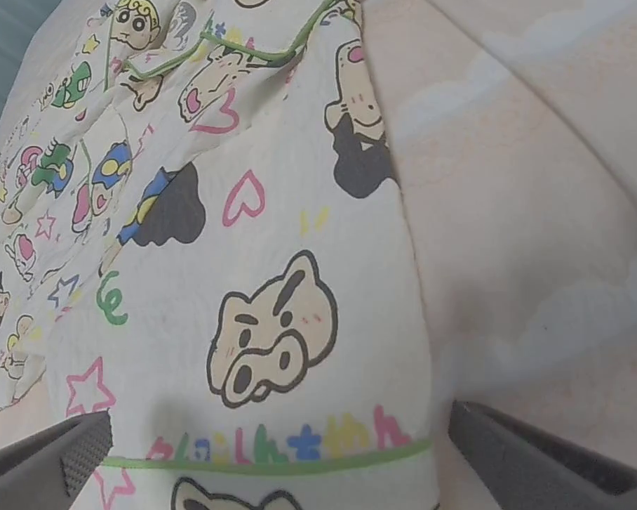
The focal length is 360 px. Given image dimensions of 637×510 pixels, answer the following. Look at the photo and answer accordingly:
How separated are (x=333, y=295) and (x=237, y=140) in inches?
2.83

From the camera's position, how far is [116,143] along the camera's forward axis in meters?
0.199

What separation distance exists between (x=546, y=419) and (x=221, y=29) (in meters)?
0.190

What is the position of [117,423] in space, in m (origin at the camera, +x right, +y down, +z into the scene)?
(-0.069, 0.061, 0.109)

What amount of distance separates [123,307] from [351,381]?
0.095m

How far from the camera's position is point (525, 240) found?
0.286ft

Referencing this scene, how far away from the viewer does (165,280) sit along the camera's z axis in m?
0.127

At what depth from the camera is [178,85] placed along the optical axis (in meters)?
0.177

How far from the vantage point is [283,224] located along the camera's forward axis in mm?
114

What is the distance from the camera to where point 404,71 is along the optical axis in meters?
0.120

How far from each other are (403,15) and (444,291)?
111 mm

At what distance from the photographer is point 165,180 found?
0.132 meters

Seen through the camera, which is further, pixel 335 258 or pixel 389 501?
pixel 335 258

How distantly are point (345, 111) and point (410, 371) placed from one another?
0.254 ft

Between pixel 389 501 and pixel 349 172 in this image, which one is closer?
pixel 389 501

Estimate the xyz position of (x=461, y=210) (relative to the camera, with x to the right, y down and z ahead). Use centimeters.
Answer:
(3.9, -1.2, 9.7)

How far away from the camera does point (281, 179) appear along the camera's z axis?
11.7cm

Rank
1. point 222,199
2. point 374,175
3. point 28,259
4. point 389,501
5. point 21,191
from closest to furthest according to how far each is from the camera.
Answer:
1. point 389,501
2. point 374,175
3. point 222,199
4. point 28,259
5. point 21,191

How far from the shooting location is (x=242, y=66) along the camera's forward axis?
5.63 inches

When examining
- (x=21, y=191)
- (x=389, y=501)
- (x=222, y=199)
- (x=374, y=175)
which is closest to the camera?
(x=389, y=501)

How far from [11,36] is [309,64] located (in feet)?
5.365

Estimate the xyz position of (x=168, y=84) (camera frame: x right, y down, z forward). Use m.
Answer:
(-0.082, -0.095, 0.179)

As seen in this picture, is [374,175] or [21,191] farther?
[21,191]
